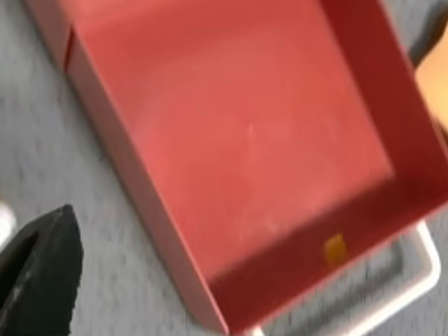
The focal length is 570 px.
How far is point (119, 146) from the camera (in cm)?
32.0
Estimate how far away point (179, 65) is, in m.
0.37
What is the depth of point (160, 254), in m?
0.36
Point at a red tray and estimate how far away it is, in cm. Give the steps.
Pixel: (217, 32)
Edge pixels: (119, 172), (389, 27)
Span in pixels = √((389 − 119)² + (172 − 27)²) = 306 px
Real span ≈ 20.1 cm
Distance from the camera = focal length × real span ÷ span in pixels = 570 × 20.1 ÷ 306 = 37.4 cm
